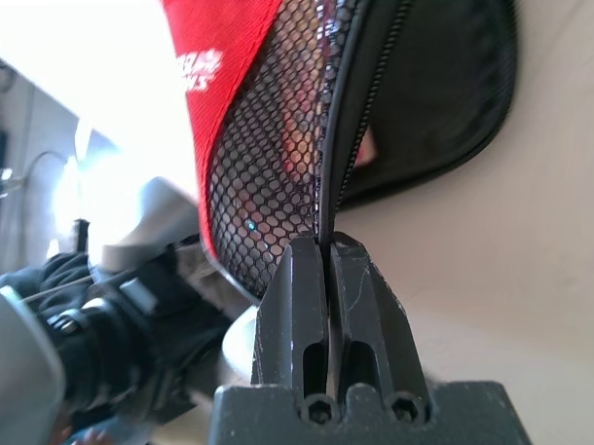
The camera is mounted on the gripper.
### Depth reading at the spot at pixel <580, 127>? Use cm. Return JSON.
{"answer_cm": 10.9}

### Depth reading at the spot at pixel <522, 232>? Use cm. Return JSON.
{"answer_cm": 11.6}

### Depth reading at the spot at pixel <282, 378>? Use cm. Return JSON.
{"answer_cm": 7.4}

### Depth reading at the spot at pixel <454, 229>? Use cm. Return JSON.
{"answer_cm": 12.7}

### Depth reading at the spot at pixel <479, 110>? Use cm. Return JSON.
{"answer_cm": 12.1}

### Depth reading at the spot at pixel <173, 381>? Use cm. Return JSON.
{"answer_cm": 31.6}

